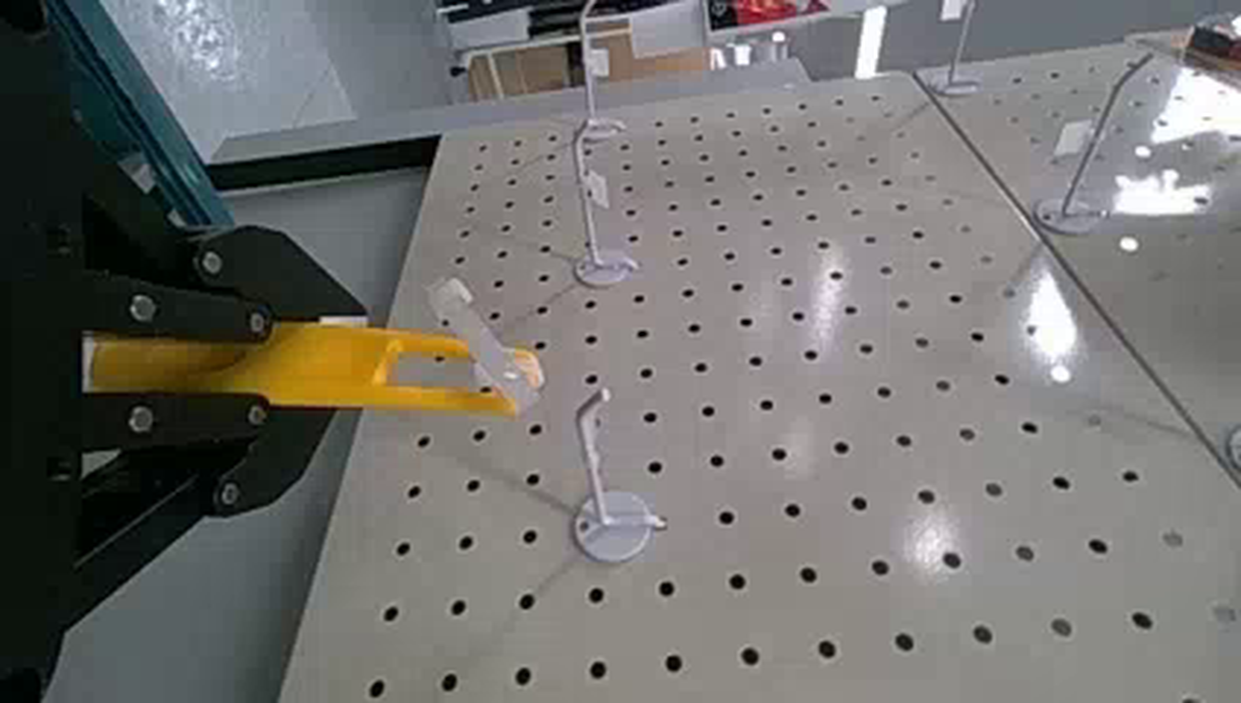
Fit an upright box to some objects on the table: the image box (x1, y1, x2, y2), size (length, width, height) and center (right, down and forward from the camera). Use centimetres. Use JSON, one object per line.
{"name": "white metal hook stand", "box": [571, 387, 667, 562], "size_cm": [3.2, 3.1, 9.4], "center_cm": [-0.8, 4.7, 24.3]}

